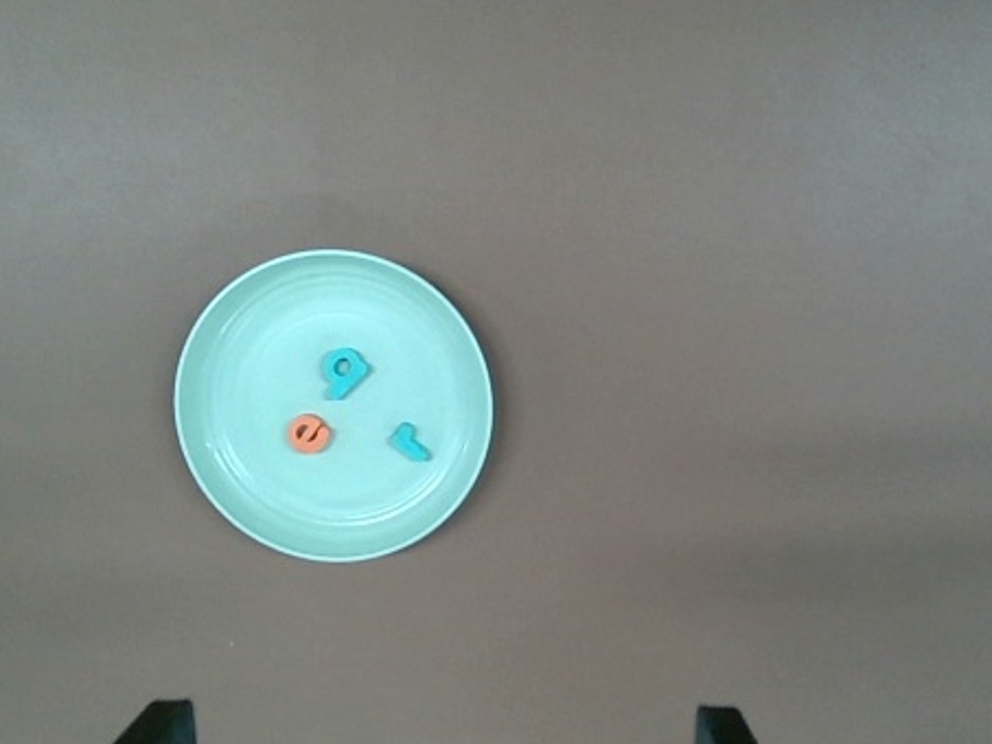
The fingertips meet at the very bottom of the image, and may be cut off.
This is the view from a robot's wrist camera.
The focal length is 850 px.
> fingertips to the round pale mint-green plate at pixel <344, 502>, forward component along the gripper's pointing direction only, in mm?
395mm.
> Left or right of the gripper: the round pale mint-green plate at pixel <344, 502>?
Left.
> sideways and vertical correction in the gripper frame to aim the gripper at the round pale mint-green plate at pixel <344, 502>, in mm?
Left by 94mm, down by 42mm.
